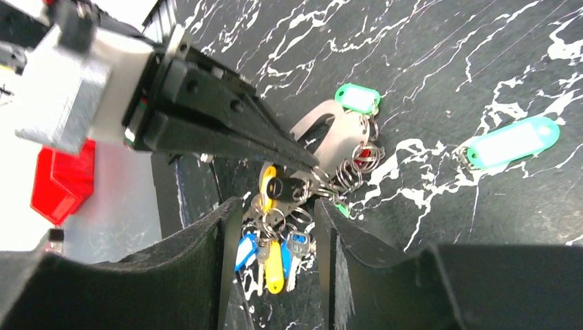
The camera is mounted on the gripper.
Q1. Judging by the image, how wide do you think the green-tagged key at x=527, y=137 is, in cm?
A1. 2.1 cm.

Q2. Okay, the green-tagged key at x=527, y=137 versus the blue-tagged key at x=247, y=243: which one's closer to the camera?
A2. The green-tagged key.

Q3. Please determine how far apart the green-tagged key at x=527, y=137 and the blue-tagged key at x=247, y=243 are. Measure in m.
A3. 0.245 m.

